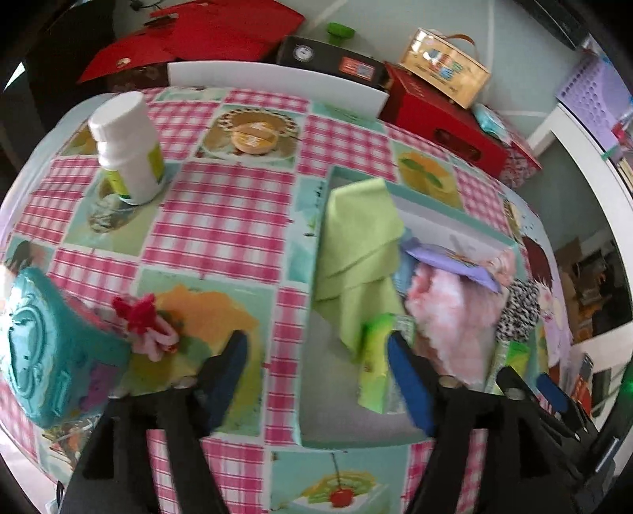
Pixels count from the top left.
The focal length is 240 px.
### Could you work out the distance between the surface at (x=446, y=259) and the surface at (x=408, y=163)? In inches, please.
7.3 inches.

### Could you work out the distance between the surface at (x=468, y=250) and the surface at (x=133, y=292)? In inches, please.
14.0 inches.

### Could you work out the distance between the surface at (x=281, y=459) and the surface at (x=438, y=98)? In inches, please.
26.2 inches.

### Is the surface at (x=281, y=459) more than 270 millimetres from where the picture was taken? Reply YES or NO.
NO.

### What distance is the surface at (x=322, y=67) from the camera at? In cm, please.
29.4 centimetres.

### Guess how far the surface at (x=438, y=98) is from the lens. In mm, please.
395 millimetres.

